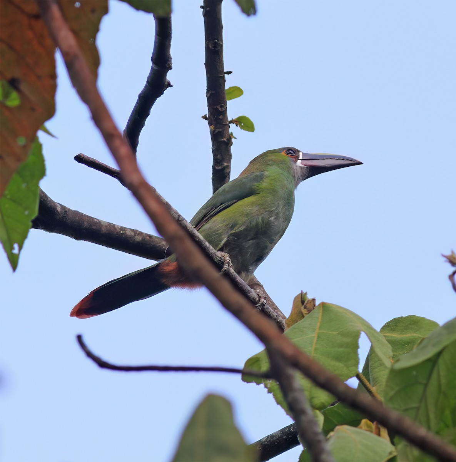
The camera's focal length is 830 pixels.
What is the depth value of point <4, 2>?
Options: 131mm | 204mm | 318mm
318mm
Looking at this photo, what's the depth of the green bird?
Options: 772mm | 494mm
772mm
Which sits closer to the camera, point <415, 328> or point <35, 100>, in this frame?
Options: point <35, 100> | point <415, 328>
point <35, 100>
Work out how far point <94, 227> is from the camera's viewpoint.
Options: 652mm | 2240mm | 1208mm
652mm
